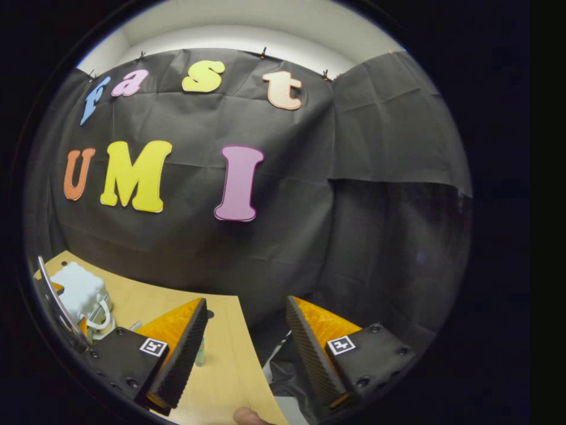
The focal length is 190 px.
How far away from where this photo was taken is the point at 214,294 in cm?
74.2

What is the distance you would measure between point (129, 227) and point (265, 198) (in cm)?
58.1

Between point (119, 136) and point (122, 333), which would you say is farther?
point (119, 136)

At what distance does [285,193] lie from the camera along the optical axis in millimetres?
826

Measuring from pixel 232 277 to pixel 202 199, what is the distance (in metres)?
0.39

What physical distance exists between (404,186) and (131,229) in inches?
43.01

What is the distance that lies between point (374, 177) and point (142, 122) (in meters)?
0.99

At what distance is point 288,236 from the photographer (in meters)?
0.85

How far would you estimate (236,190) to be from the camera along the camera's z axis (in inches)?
28.59

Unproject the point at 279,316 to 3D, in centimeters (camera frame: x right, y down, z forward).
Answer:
(0.5, 61.1, 88.0)

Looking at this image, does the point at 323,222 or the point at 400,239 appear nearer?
the point at 400,239

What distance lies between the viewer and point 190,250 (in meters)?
0.69

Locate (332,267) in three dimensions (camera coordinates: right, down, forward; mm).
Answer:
(247, 287, 882)

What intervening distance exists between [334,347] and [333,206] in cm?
90.2

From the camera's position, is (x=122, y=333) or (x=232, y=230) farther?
(x=232, y=230)

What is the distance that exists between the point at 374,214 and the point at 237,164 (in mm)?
600

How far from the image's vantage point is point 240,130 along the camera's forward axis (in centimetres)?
72.5

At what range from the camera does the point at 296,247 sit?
2.820 feet

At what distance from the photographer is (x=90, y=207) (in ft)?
1.68

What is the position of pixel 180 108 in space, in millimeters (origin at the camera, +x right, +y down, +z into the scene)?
(-403, -524, 635)

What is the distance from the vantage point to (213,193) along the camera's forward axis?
701 millimetres
